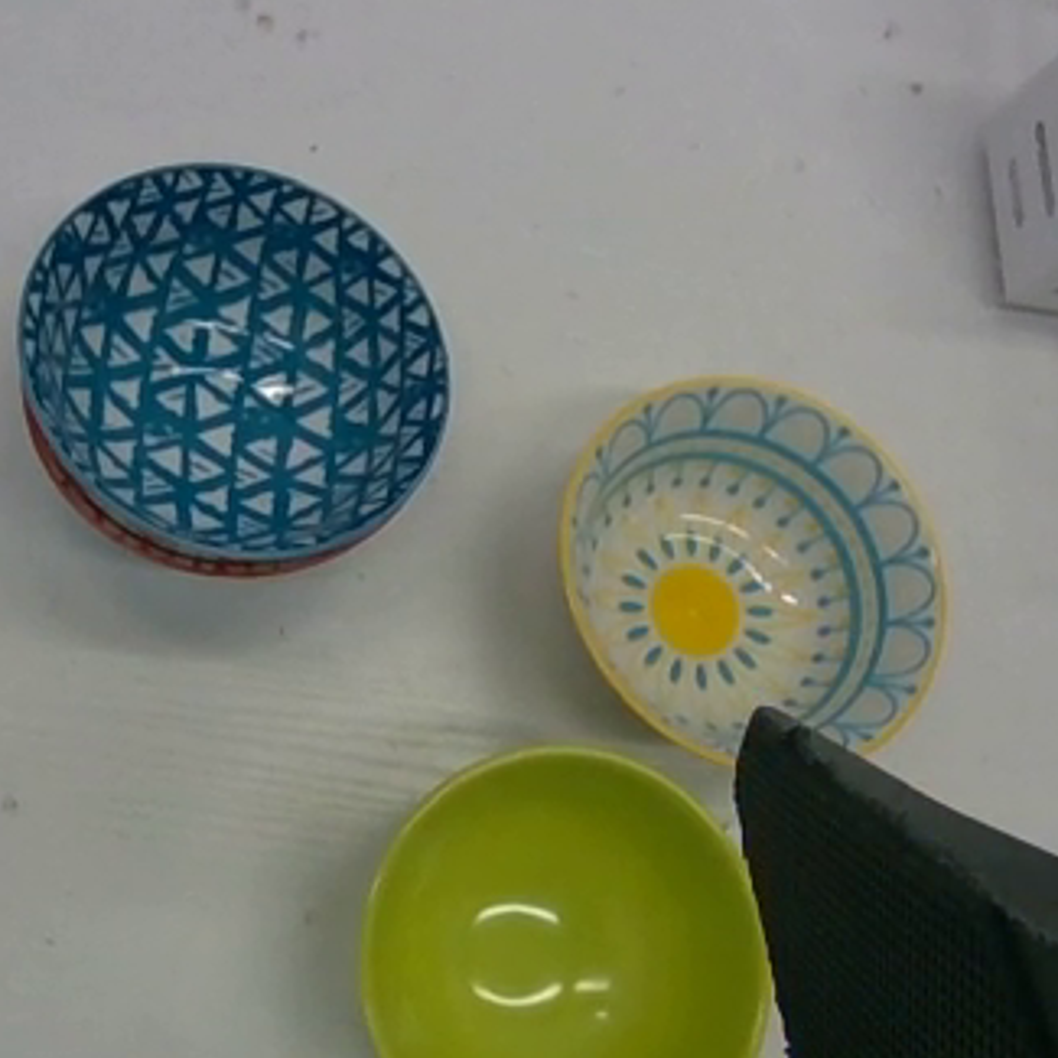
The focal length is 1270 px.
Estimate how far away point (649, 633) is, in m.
0.408
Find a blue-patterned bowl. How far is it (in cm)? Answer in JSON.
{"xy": [232, 353], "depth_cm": 39.1}
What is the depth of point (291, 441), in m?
0.387
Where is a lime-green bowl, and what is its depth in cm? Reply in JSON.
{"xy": [564, 974], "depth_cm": 36.6}
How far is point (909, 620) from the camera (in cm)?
38.4
